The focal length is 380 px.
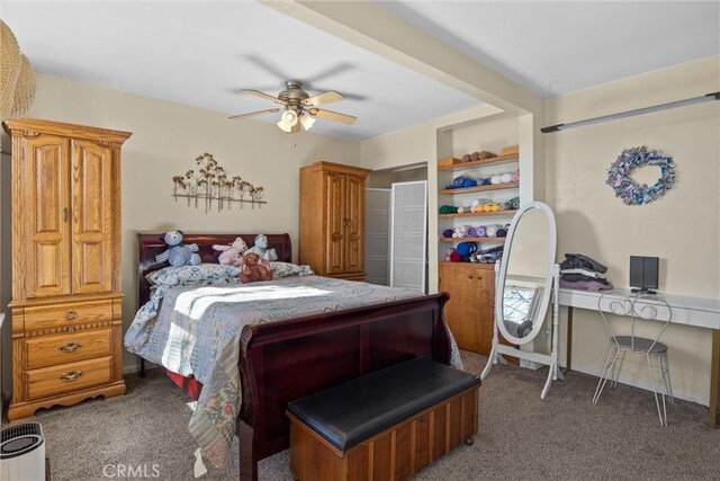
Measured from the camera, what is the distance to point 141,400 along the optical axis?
3061 mm

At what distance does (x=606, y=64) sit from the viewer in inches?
124

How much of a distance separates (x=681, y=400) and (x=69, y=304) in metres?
4.92

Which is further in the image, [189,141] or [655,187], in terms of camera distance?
[189,141]

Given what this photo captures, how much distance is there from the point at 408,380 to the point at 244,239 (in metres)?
2.80

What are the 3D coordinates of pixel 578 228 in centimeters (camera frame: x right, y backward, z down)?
(215, -374, -12)

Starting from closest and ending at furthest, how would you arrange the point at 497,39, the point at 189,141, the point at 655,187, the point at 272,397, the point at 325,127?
the point at 272,397 → the point at 497,39 → the point at 655,187 → the point at 189,141 → the point at 325,127

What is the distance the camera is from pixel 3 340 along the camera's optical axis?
10.3 feet

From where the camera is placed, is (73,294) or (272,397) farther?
(73,294)

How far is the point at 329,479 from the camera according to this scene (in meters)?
1.79

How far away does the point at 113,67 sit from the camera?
10.4ft

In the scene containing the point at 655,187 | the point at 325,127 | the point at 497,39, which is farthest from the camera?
the point at 325,127

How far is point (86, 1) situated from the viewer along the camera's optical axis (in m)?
2.31

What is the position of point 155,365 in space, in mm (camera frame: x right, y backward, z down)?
(-2054, -3840, 1256)

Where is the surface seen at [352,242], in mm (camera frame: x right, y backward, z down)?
(-95, -4973, 29)

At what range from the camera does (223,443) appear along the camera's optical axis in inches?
73.6

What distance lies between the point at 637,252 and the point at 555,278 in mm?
762

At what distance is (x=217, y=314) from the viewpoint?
93.9 inches

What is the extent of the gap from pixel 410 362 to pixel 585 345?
215 centimetres

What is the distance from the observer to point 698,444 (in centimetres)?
244

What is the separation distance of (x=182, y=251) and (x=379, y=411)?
2.72m

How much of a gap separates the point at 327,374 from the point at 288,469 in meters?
0.56

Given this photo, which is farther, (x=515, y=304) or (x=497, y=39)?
(x=515, y=304)
